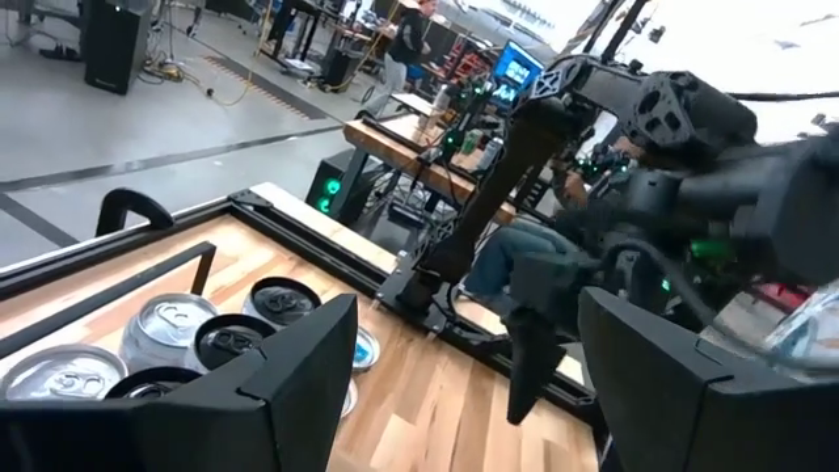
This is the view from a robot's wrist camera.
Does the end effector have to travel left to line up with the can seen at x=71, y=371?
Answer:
yes
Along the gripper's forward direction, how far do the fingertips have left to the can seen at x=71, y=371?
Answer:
about 0.098 meters
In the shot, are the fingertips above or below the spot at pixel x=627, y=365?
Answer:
above
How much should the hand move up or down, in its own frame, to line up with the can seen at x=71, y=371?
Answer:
0.094 meters down
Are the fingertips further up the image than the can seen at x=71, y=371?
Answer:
yes
